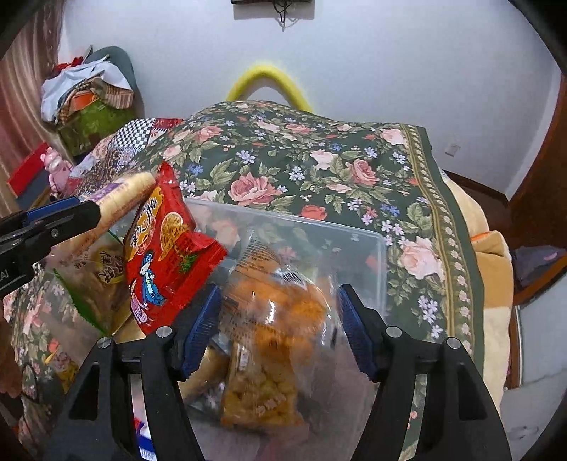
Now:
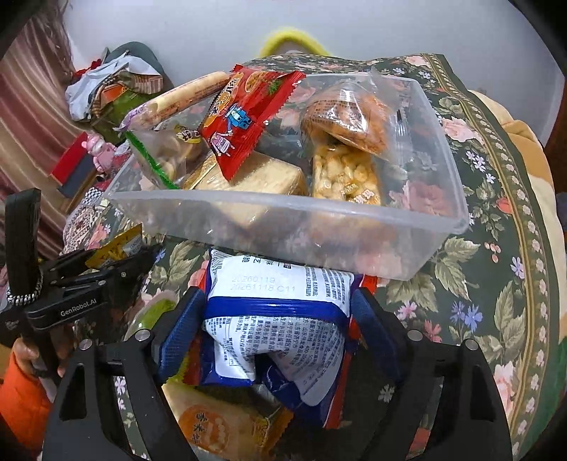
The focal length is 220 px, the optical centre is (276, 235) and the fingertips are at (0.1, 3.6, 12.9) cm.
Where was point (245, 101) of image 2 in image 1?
[157, 272]
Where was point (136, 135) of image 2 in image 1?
[57, 270]
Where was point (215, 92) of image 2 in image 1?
[137, 205]
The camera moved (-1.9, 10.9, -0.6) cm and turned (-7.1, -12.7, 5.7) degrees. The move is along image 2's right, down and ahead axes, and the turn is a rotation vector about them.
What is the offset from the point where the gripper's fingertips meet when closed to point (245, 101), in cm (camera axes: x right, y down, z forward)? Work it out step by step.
Match in image 1: (157, 272)
Lens distortion: too large to triangulate
Estimated depth ≈ 13.8 cm
Right of the camera ≈ -2.3 cm
Down from the camera ≈ -9.7 cm
Offset = (right, down, depth) − fingertips = (-2.3, -9.7, 13.8) − (0.1, 3.6, 12.9) = (-2.4, -13.3, 0.9) cm
Between the fingers? no
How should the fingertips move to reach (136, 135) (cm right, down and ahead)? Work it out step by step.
Match in image 1: (57, 270)
Lens distortion: too large to triangulate
Estimated depth ≈ 13.9 cm
Right of the camera ≈ -11.5 cm
Down from the camera ≈ -8.2 cm
Offset = (right, down, depth) − fingertips = (-11.5, -8.2, 13.9) − (0.1, 3.6, 12.9) = (-11.6, -11.8, 1.0) cm
Between the fingers? no
